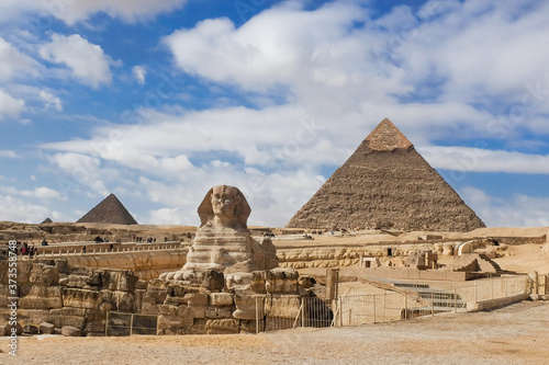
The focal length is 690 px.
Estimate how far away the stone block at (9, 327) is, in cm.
831.6
